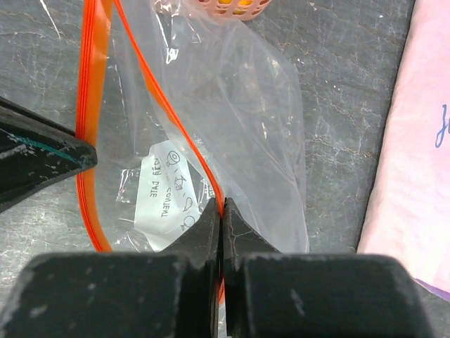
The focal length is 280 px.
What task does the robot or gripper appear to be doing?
It seems to be handling a clear plastic bag by its orange-edged opening.

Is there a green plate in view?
No, there isn't one.

Side offset from my fingertips to the white printed label @ x=158, y=193?
70 millimeters to the left

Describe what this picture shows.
Black gripper jaws hold the orange edge of a clear plastic bag with a white printed label, above a dark scuffed surface with a pink item on the right and part of an orange perforated object at the top.

